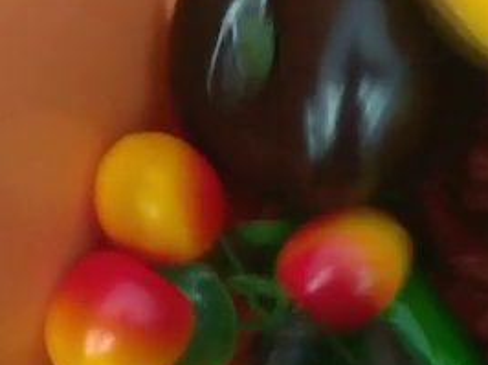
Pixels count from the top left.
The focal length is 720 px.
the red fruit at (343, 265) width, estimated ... 2 centimeters
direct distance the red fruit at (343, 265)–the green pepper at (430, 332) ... 2 centimeters
